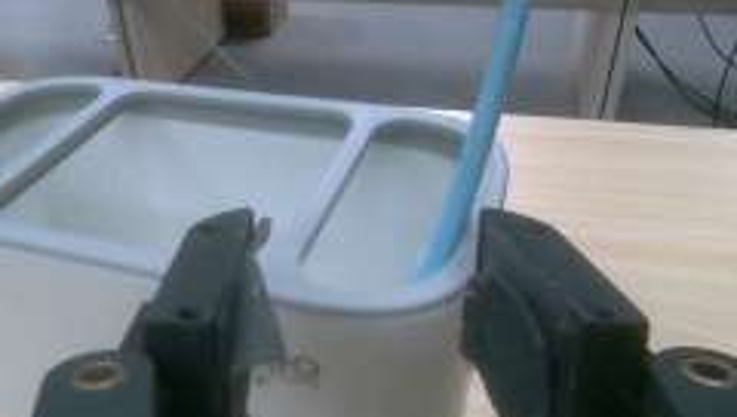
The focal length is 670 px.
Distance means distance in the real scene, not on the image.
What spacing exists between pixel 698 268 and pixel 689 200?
0.054 metres

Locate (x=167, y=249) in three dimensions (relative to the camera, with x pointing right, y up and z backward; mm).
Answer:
(-69, -14, -222)

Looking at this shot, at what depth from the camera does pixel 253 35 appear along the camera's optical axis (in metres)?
2.245

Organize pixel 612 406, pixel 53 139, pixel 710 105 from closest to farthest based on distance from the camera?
1. pixel 612 406
2. pixel 53 139
3. pixel 710 105

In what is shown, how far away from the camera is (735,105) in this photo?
5.887 feet

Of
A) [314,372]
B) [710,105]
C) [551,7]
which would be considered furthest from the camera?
[710,105]

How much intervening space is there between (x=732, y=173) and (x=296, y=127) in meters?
0.276

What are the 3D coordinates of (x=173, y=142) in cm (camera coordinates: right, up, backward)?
(-6.0, 2.0, -19.9)

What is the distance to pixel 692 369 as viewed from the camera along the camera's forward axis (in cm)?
7.2

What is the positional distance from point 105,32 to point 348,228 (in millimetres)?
2421

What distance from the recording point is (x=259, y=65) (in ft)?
6.805

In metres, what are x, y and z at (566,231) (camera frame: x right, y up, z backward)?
(0.091, -0.011, -0.321)

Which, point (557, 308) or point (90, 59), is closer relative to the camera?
point (557, 308)

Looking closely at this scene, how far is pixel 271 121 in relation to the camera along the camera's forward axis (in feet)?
0.603

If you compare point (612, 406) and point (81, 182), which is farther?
point (81, 182)

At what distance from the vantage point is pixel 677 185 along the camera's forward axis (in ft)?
1.159

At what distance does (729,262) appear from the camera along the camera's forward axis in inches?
11.99

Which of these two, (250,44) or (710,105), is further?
(250,44)

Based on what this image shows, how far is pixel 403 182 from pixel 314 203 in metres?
0.042

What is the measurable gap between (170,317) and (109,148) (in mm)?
133

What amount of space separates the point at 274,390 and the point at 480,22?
2.361m

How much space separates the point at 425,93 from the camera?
1.933 metres

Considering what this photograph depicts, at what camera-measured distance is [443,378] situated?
0.439 ft
